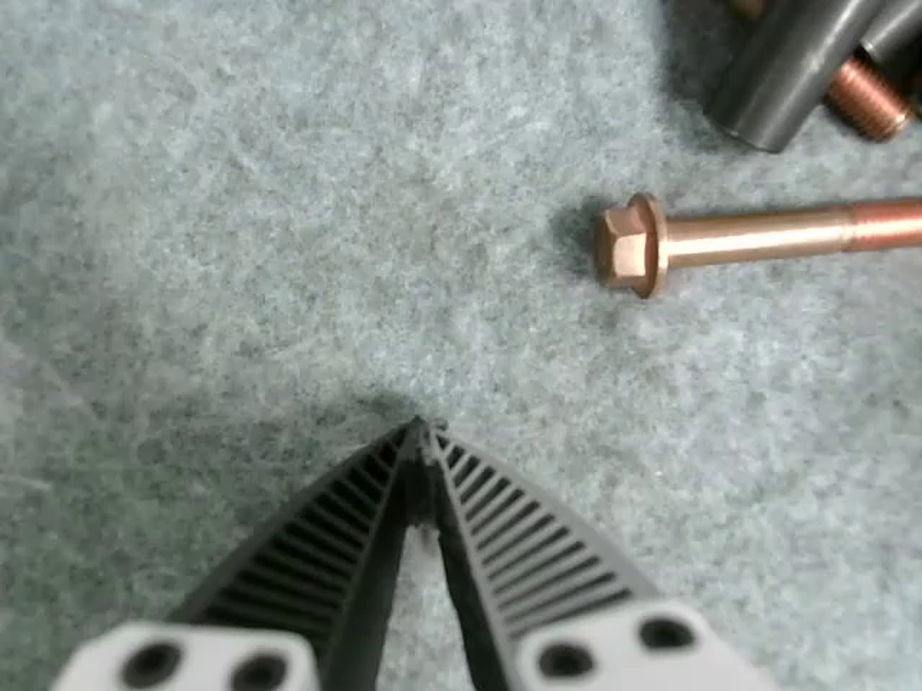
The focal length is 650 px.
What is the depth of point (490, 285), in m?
0.133
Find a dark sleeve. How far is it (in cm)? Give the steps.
Position in the image: (784, 65)
Edge pixels: (755, 28), (828, 81)
Size in the image = √((828 - 755)² + (81 - 28)²) = 90 px
Real size ≈ 1.6 cm
Depth = focal length × real size / size in the image = 650 × 1.6 / 90 = 11.6 cm
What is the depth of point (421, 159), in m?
0.135
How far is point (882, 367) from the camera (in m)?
0.127
